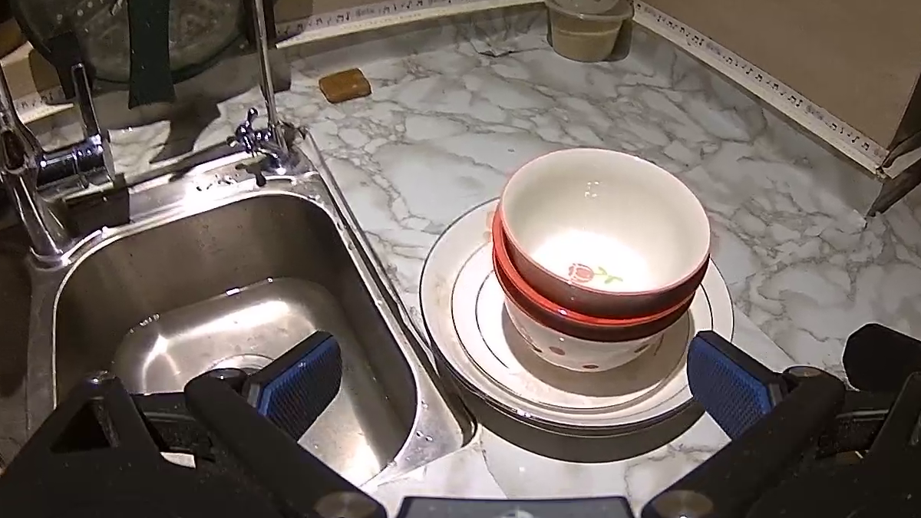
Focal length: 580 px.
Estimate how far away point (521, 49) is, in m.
0.748
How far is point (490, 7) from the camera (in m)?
0.723
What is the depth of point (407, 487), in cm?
30.5
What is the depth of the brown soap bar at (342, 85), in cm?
65.4
